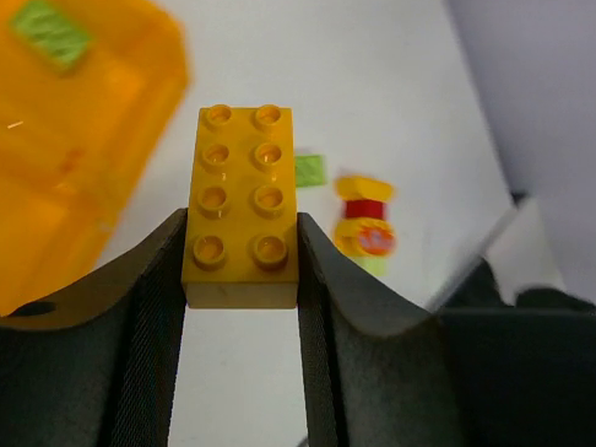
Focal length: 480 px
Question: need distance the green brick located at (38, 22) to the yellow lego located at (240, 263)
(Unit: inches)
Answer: roughly 10.9 inches

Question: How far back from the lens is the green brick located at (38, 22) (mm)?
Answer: 328 millimeters, roughly.

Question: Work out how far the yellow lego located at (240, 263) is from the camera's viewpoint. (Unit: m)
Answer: I'd say 0.128 meters.

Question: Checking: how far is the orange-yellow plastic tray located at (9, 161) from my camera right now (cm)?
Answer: Roughly 26.9 centimeters.

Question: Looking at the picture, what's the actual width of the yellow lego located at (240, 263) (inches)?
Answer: It measures about 1.2 inches.

